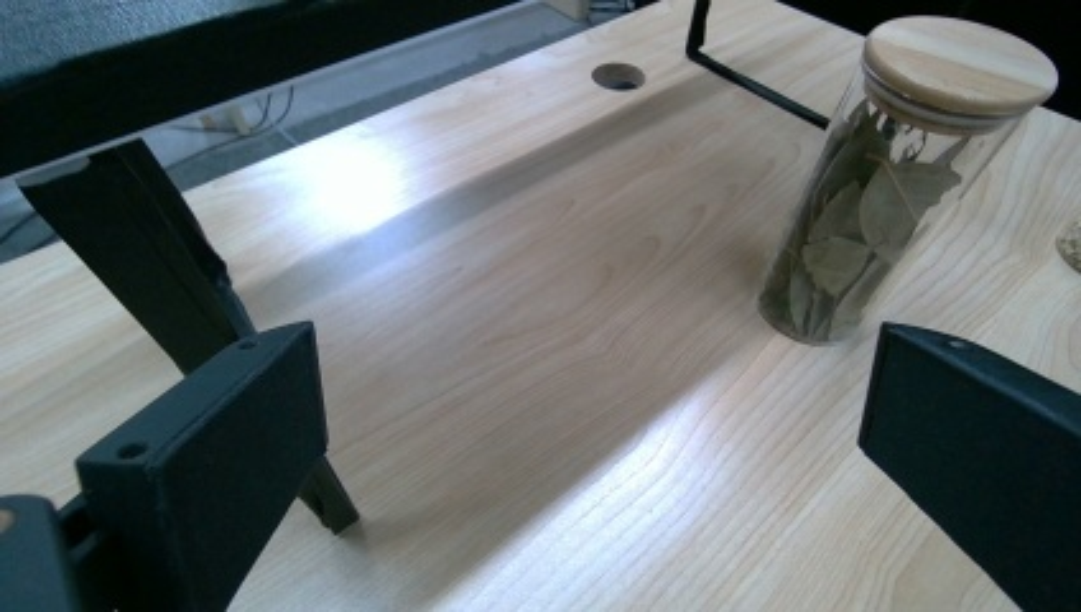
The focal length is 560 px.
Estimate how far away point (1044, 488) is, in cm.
6.5
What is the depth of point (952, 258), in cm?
37.3
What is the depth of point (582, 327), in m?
0.34
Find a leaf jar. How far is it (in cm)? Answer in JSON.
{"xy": [952, 80], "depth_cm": 21.2}
